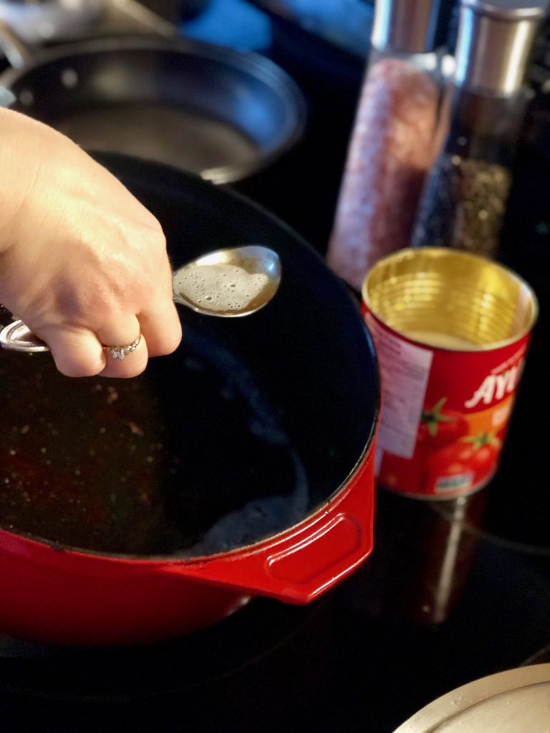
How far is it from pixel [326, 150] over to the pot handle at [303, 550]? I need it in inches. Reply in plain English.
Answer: Taking depth into account, pixel [326, 150] and the pot handle at [303, 550] are 18.0 inches apart.
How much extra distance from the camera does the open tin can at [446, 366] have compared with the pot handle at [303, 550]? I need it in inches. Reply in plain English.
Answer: Behind the pot handle at [303, 550], at a greater camera distance, sits the open tin can at [446, 366], by 3.9 inches.
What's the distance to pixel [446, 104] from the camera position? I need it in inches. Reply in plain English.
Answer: Pixel [446, 104] has a depth from the camera of 31.0 inches.
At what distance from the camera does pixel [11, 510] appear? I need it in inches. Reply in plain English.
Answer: Relative to the camera, pixel [11, 510] sits at a depth of 26.6 inches.
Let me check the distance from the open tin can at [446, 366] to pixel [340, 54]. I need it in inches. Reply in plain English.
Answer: In the real scene, the open tin can at [446, 366] and pixel [340, 54] are separated by 13.5 inches, point to point.
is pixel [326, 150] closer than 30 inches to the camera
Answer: No
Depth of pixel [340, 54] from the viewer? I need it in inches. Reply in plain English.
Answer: Pixel [340, 54] lies at roughly 37.9 inches from the camera.
